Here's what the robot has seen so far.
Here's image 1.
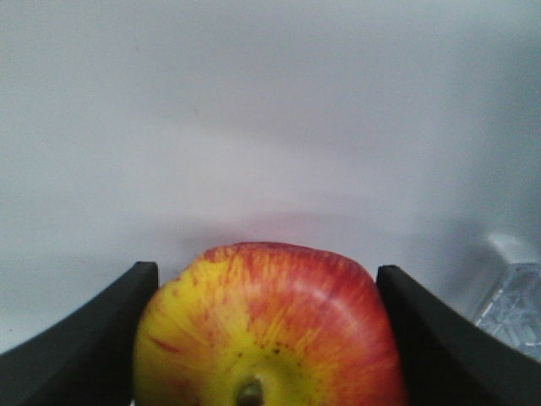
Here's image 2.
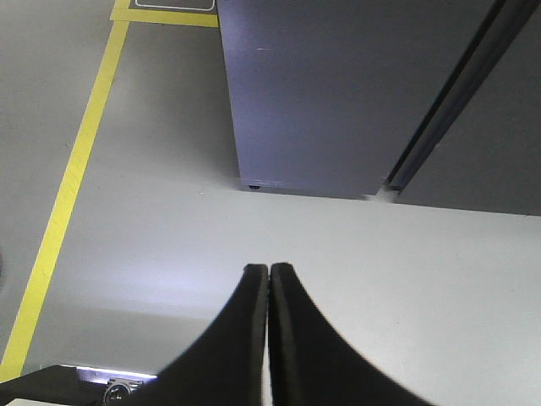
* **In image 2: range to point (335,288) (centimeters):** 102.6
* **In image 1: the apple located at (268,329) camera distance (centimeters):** 9.4
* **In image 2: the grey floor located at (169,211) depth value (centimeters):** 111.7
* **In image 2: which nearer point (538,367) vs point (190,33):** point (538,367)
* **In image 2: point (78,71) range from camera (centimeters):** 131.0
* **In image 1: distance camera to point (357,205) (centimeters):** 14.8
